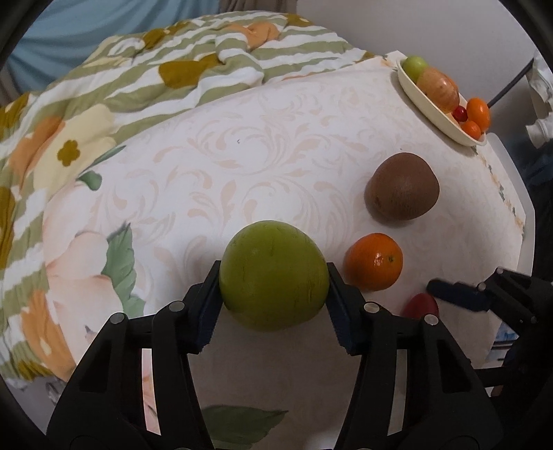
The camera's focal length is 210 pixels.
Is point column 307, row 108 less than 9 cm from the camera? No
Where along the depth axis is point column 281, row 201, counting from the camera (centimeters)? Reply in plain English. Point column 281, row 201 sits about 14.8 cm away.
Estimate, in the real 3D scene, the distance from point column 281, row 201 to point column 395, row 300. In centimeters, please. Reply in plain English. About 11.4 cm apart.
Please report the distance between the lens and point column 128, row 322. In centimeters, please. Reply in plain English. Point column 128, row 322 sits about 6.2 cm away.
Please determine whether point column 375, row 72 is closer to the camera than point column 195, row 233. No
